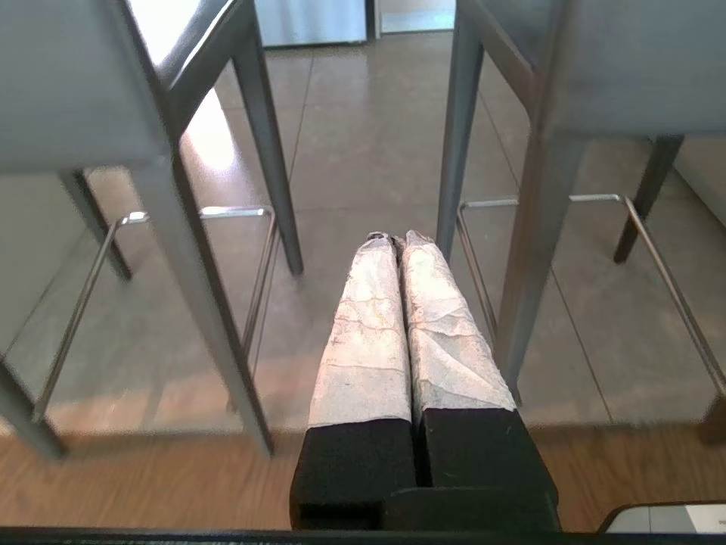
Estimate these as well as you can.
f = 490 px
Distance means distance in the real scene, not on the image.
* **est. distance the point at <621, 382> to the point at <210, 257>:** 74.9 centimetres.
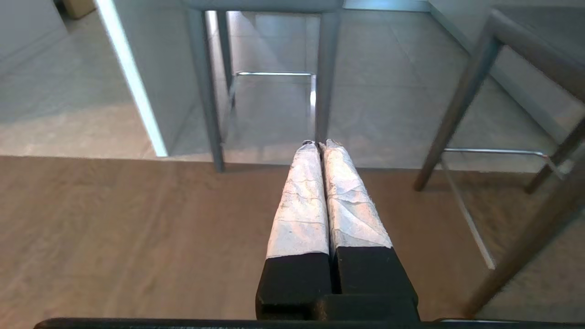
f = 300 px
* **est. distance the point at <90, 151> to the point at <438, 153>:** 125.7 centimetres.
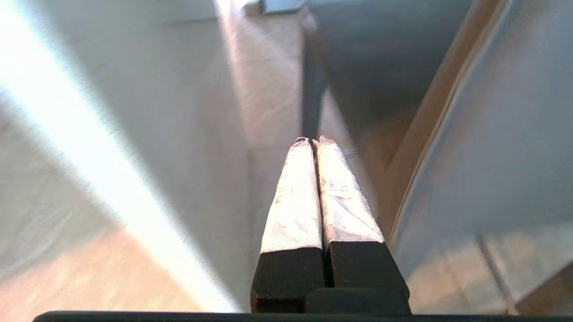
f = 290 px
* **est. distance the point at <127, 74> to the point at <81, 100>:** 5.5 centimetres.
